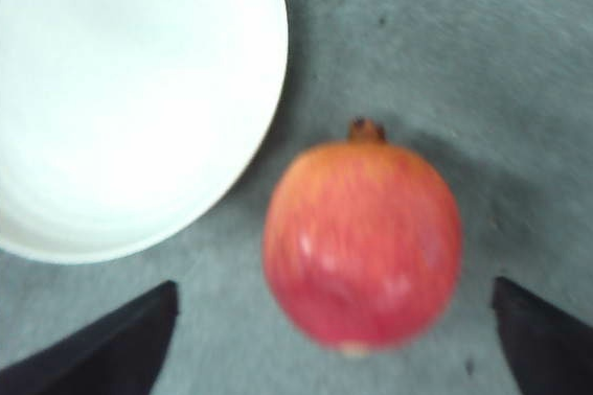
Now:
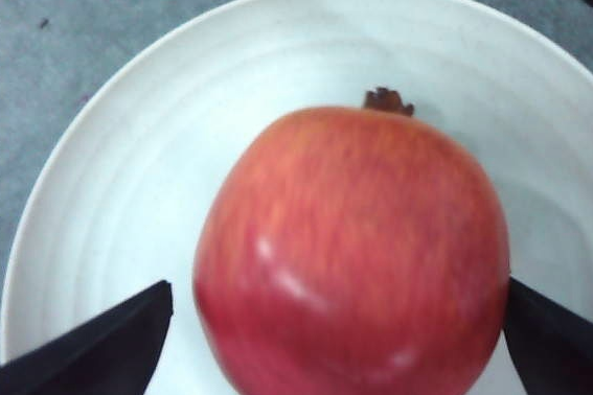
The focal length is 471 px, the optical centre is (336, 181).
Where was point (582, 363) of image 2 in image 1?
on the gripper
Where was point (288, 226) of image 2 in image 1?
moved
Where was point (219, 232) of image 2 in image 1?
moved
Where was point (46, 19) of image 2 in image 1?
out of view
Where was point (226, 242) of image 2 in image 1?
moved
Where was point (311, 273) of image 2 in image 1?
moved
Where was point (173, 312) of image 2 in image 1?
on the gripper
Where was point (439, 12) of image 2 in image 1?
out of view
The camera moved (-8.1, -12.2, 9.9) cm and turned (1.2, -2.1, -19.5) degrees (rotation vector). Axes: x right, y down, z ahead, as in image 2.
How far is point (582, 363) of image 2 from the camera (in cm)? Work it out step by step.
Match in image 1: it moves with the camera, so can't triangulate
Estimated depth ~ 8.6 cm
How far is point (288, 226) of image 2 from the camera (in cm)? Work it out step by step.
Match in image 1: it moved, so can't triangulate
Estimated depth ~ 9.1 cm
